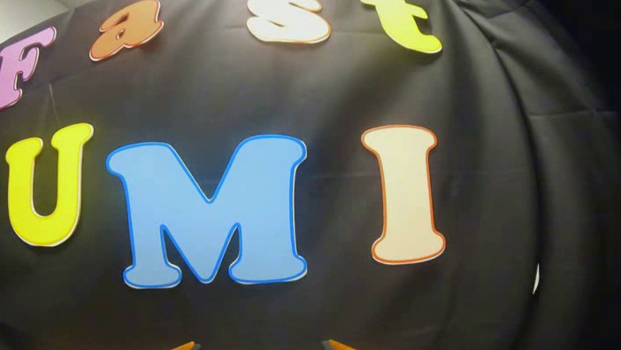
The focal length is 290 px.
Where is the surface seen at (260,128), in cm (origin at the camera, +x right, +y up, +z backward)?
(-8.2, 9.1, -47.7)

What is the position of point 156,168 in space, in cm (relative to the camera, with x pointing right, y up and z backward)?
(-25.5, 2.1, -42.7)

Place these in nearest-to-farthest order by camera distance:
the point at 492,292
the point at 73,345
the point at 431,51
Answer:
the point at 73,345
the point at 492,292
the point at 431,51

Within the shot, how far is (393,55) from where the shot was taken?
22.19 inches

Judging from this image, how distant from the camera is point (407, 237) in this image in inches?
19.78

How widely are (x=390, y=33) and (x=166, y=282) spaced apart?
0.753 meters

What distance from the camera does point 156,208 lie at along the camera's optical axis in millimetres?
416

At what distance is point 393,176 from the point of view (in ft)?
1.693

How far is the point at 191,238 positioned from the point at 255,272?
0.404 ft

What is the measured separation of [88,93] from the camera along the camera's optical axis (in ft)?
1.399

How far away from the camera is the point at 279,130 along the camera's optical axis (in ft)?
1.592

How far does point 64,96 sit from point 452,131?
2.701 feet

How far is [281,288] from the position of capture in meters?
0.441

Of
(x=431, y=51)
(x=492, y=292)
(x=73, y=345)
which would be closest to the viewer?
(x=73, y=345)

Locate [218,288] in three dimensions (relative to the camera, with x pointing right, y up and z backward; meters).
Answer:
(-0.150, -0.211, -0.417)

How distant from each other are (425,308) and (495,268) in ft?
0.671

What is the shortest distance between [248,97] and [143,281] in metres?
0.410

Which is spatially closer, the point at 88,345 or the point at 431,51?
the point at 88,345

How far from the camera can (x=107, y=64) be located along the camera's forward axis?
1.453ft

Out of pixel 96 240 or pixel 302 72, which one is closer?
pixel 96 240

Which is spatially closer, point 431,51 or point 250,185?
point 250,185

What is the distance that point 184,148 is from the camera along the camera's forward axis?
0.445 m

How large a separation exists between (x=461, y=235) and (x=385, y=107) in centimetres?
32.4
